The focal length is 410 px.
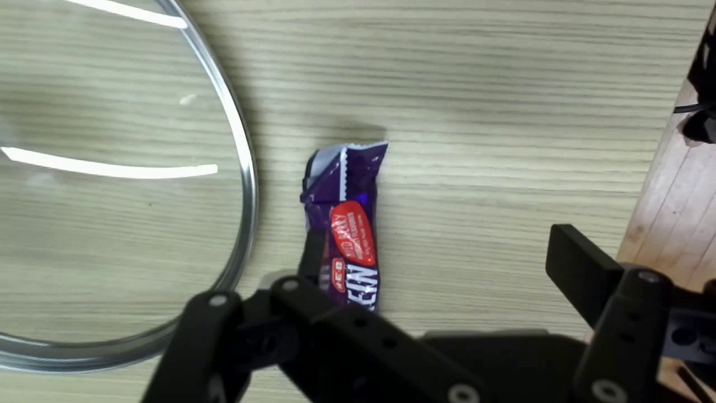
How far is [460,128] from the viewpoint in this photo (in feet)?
0.689

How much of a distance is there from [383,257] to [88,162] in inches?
6.72

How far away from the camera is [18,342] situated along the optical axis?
0.901ft

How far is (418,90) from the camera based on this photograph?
0.202 meters

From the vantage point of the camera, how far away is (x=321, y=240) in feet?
0.477

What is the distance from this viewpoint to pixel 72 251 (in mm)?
247

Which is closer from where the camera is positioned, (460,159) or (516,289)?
(460,159)

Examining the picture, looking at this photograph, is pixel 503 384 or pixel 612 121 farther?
pixel 612 121

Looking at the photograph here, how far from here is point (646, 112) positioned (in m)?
0.205

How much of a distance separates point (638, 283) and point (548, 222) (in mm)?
122

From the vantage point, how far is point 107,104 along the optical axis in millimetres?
207

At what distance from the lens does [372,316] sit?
0.314 ft

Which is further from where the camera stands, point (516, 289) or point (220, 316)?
point (516, 289)

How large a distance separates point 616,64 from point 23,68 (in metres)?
0.285

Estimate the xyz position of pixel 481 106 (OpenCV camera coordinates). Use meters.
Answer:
(0.060, -0.048, 0.205)

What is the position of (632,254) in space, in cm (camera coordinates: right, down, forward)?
(75.6, 14.4, 114.2)

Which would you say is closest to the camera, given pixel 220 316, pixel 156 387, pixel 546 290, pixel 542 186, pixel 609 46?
pixel 156 387

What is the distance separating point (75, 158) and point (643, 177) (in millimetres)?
304

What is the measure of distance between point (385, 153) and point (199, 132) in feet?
0.319

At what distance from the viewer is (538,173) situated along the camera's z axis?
220mm

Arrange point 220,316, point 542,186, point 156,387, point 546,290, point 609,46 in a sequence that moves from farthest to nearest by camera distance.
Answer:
1. point 546,290
2. point 542,186
3. point 609,46
4. point 220,316
5. point 156,387

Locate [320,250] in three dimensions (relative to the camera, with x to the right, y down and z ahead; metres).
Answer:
(-0.014, 0.016, 0.138)

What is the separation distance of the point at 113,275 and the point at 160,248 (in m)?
0.039
